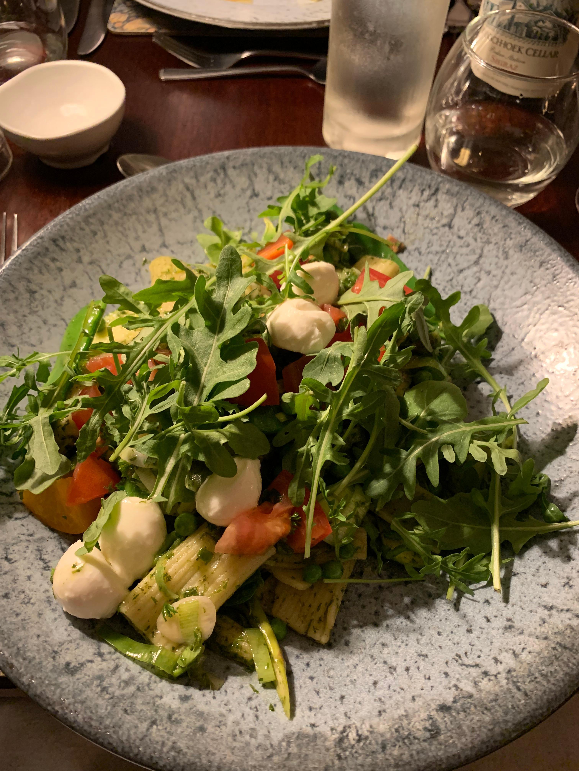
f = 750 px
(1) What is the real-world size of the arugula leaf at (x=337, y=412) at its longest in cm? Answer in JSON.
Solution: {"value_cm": 9.6}
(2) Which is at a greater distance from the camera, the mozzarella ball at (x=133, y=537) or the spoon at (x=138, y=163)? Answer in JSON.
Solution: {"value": "spoon"}
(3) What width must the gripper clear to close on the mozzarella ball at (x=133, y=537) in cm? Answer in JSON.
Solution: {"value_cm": 3.0}
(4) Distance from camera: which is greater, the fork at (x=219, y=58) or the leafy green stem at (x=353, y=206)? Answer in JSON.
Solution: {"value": "fork"}
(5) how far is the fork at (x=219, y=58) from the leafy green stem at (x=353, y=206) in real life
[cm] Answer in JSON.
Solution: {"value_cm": 25.5}
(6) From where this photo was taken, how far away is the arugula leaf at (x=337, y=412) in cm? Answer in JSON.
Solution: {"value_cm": 27.1}
